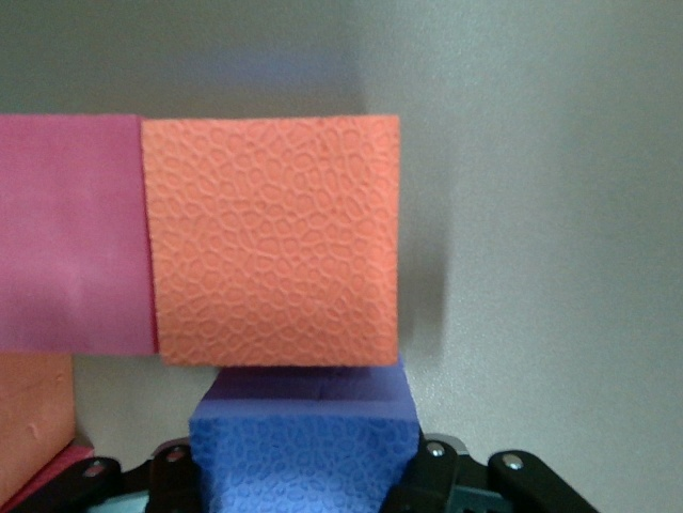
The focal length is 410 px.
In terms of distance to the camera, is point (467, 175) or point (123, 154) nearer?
point (123, 154)

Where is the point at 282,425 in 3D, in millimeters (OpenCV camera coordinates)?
(-16, 43, 105)

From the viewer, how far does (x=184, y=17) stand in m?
0.149

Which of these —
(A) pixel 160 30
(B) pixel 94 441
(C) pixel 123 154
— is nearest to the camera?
(C) pixel 123 154

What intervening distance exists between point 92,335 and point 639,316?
19.3 centimetres

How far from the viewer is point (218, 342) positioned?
101 millimetres

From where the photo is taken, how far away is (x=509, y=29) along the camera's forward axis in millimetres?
149

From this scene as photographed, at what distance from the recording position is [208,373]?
6.69 inches

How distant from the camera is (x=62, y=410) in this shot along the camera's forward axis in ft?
0.540

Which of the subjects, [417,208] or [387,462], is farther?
[417,208]

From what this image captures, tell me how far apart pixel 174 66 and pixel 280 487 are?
14.6cm

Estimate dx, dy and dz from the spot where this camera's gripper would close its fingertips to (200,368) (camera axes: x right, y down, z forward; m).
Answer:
(-0.048, -0.015, 0.006)

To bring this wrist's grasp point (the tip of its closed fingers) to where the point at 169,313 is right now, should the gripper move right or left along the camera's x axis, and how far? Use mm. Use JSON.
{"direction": "left", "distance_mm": 32}

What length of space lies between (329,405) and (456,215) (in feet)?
0.290

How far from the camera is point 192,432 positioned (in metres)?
0.106

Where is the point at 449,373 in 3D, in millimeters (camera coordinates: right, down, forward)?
(43, 47, 169)

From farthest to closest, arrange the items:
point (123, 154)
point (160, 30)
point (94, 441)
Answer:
point (94, 441), point (160, 30), point (123, 154)

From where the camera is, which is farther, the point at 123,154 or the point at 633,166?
the point at 633,166

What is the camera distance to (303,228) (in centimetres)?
9.7

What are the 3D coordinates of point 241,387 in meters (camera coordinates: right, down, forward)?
(-0.029, 0.037, 0.119)

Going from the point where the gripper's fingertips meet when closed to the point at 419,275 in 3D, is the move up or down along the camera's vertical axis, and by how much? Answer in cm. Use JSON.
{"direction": "up", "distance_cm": 5.3}

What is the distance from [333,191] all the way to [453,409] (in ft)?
0.393

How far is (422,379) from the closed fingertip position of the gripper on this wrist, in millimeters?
44

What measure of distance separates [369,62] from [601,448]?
184mm

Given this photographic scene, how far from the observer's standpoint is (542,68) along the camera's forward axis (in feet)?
0.495

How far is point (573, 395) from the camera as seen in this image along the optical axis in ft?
0.560

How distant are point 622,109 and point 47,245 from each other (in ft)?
0.628
